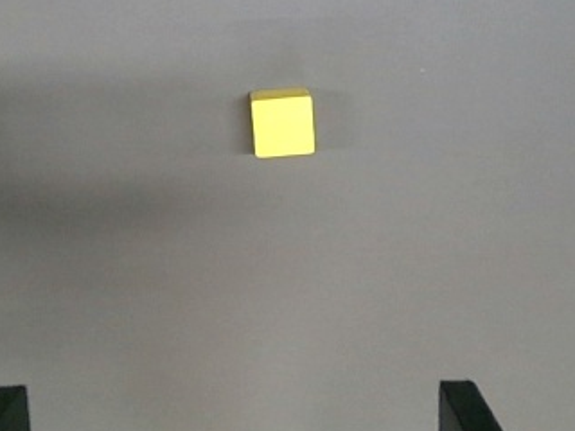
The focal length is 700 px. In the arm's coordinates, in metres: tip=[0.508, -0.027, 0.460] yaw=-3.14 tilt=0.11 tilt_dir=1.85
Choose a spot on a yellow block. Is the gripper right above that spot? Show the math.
Yellow block: at (283, 131)
Going straight down, the gripper lands at: (246, 94)
Offset right in the image ≈ 0.030 m
Offset up in the image ≈ -0.024 m
Image right, in the arm's axes = (cos(yaw), sin(yaw)) = (cos(-3.14), sin(-3.14)) = (-1.000, -0.002)
Image up, in the arm's axes = (-sin(yaw), cos(yaw)) = (0.002, -1.000)
Move = offset right × image right + offset up × image up = 0.030 × (-1.000, -0.002) + (-0.024) × (0.002, -1.000) = (-0.030, 0.024) m
Goal = tip + move = (0.508, -0.027) + (-0.030, 0.024) = (0.478, -0.003) m
Distance to move = √((-0.030)² + 0.024²) = 0.038 m
Lined up (within 0.02 m)? 0.038 ≥ 0.02, so no
